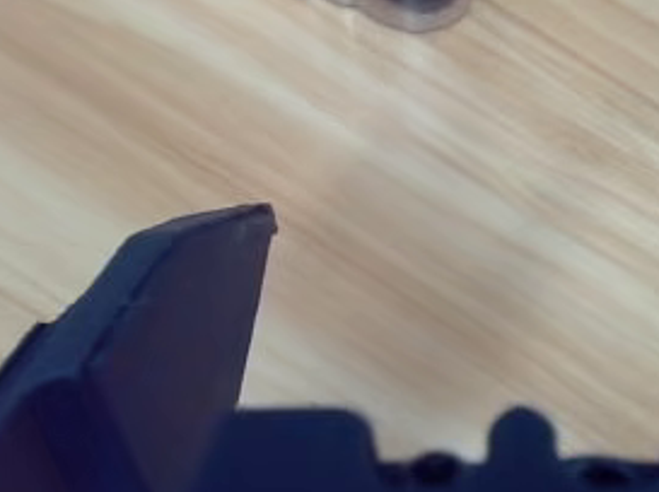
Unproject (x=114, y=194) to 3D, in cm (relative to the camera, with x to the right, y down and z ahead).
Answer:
(-8.9, -2.3, 34.4)

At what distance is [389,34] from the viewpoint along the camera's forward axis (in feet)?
1.149

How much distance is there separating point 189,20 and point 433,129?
0.123 m

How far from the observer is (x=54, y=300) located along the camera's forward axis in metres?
0.335

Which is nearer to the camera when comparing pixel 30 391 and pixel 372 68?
pixel 30 391

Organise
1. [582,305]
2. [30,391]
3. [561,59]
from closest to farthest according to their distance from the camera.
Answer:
[30,391]
[582,305]
[561,59]

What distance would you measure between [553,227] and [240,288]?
0.231 m

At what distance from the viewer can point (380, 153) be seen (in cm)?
33.6

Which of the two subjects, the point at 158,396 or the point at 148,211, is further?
the point at 148,211

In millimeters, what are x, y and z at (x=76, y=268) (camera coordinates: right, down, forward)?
(-102, 9, 337)

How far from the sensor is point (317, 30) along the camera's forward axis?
1.159 feet

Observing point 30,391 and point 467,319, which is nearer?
point 30,391

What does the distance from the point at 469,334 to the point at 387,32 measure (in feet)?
0.495

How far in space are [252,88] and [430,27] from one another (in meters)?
0.088

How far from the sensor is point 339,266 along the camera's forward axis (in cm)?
32.6

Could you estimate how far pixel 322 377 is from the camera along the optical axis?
31.6 cm

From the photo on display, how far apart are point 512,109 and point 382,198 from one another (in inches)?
3.02

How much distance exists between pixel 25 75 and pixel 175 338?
29.6 centimetres

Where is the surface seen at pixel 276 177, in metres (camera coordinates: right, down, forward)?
(-0.023, -0.031, 0.339)

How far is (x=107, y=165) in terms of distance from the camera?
347 millimetres

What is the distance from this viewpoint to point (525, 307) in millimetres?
313

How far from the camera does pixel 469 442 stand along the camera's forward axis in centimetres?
30.2

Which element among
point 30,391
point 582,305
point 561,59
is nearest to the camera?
point 30,391
